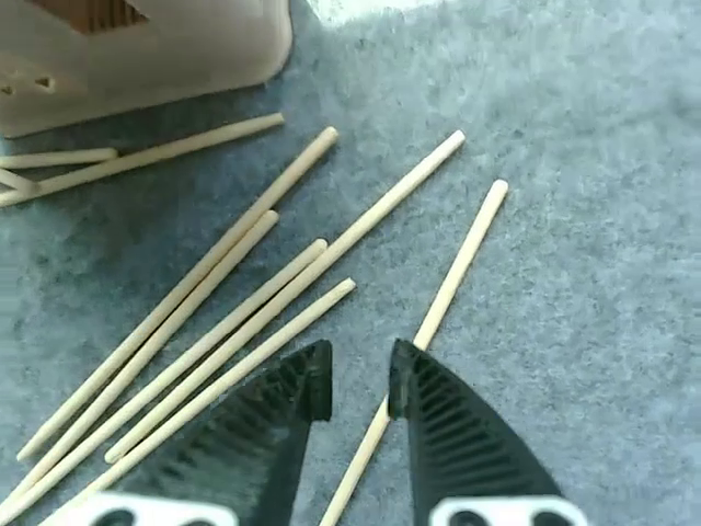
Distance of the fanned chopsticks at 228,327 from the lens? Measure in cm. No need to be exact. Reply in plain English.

The depth is 19 centimeters.

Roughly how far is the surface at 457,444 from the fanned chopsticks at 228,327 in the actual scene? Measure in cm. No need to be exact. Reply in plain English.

It's about 12 centimeters.

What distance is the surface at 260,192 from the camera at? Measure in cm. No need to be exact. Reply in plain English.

The surface at 260,192 sits about 20 centimeters away.

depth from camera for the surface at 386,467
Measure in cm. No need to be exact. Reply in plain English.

Roughly 19 centimeters from the viewpoint.

